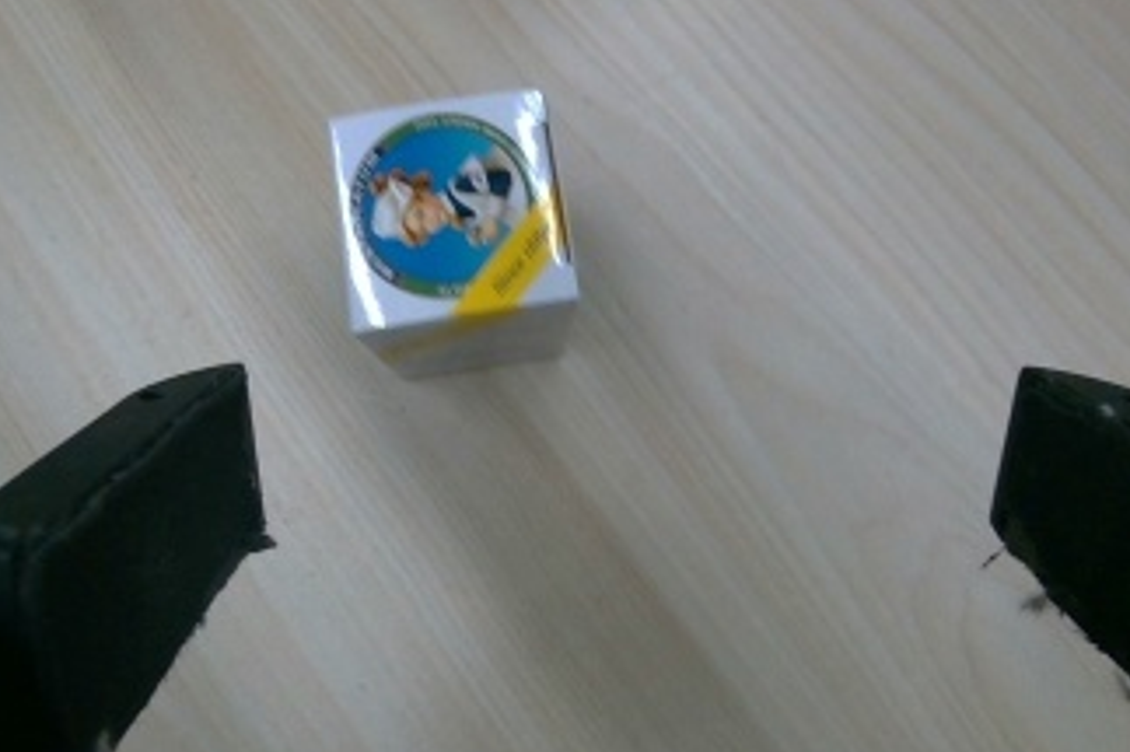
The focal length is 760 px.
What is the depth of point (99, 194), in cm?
21.2
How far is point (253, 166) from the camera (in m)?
0.21
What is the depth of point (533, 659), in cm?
19.2
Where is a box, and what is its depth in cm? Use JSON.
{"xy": [463, 292], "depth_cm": 14.6}
